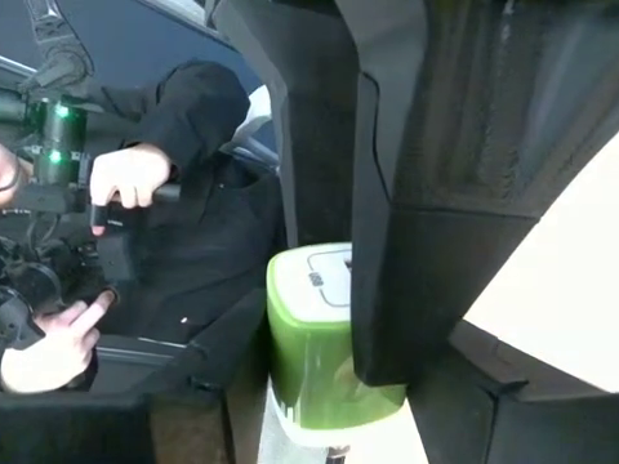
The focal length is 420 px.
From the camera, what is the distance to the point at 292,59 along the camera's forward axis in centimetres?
9.6

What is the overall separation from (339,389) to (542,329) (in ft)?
0.749

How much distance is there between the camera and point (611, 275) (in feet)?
0.784

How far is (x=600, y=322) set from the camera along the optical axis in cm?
23.7

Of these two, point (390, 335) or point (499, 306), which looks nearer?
point (390, 335)

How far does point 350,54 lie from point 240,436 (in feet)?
0.276

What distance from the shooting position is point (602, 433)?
1.71 inches

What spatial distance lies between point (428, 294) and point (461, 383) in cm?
1.7

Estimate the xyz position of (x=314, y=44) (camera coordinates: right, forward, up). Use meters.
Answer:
(0.001, 0.096, 0.043)

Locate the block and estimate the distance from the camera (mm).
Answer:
(310, 321), 76 mm

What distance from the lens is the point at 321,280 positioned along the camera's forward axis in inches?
3.32

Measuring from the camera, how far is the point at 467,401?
0.069 m

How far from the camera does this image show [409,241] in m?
0.061

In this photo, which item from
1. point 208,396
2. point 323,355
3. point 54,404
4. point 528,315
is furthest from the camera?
point 528,315

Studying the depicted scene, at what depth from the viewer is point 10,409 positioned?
0.034m

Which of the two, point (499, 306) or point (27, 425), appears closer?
point (27, 425)

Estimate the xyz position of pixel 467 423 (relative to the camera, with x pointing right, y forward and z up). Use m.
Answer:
(0.026, 0.070, -0.032)
